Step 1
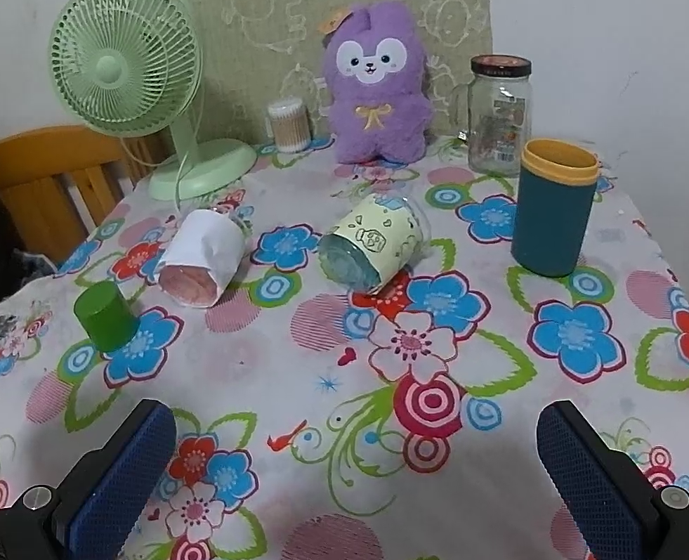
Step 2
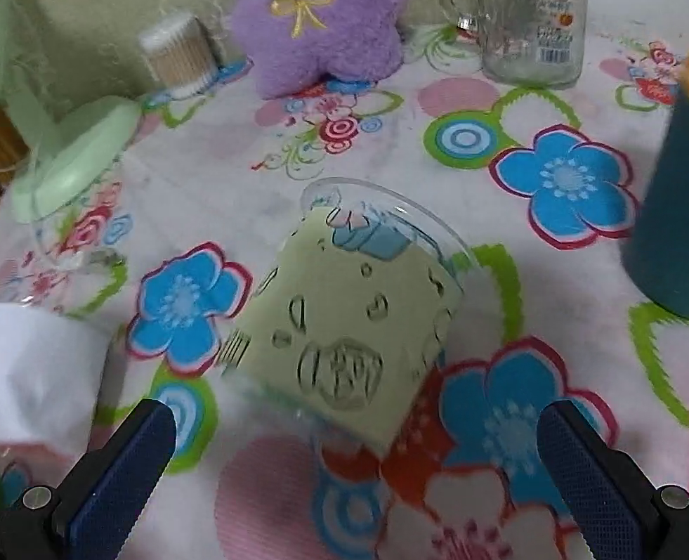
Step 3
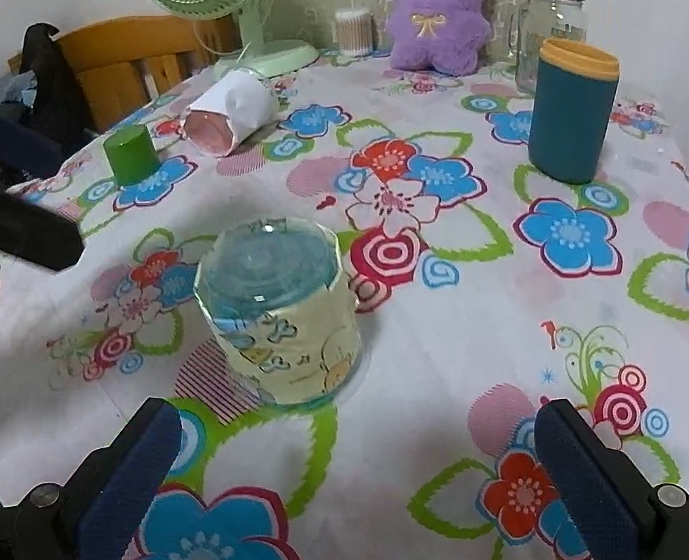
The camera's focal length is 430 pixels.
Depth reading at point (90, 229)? approximately 13.8 inches
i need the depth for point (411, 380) approximately 8.3 inches
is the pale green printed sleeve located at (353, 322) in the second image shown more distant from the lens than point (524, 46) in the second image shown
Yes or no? no
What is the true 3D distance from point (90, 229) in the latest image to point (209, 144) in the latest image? approximately 5.6 inches
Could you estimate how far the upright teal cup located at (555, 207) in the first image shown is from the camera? approximately 12.3 inches
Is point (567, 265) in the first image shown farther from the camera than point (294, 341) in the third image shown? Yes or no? yes
